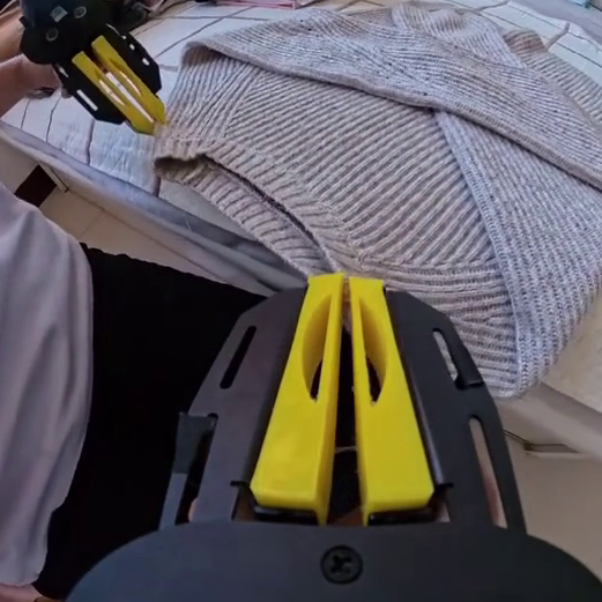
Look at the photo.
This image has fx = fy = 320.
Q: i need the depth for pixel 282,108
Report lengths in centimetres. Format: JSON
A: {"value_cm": 30.9}
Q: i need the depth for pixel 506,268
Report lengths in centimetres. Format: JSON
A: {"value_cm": 20.7}
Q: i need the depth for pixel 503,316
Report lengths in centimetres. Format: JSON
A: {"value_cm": 22.3}
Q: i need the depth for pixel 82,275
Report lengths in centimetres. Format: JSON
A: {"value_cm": 28.5}
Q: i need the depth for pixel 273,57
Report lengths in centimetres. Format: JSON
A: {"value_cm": 33.3}
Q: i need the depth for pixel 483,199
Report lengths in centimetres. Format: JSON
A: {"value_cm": 22.3}
